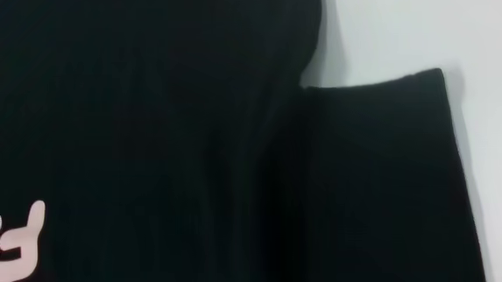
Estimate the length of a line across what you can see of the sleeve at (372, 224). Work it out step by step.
Actual span ≈ 8.8 cm
Endpoints: (267, 239), (471, 211)
Span in pixels = √((471 - 267)² + (239 - 211)²) = 206 px
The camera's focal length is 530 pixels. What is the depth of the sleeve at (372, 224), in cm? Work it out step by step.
Distance from the camera = focal length × actual span / span in pixels = 530 × 8.8 / 206 = 22.6 cm
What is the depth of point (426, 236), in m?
0.213
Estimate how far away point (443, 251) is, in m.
0.208
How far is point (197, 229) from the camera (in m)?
0.260
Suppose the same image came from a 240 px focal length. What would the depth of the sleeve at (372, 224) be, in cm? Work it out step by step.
Distance from the camera = focal length × actual span / span in pixels = 240 × 8.8 / 206 = 10.3 cm
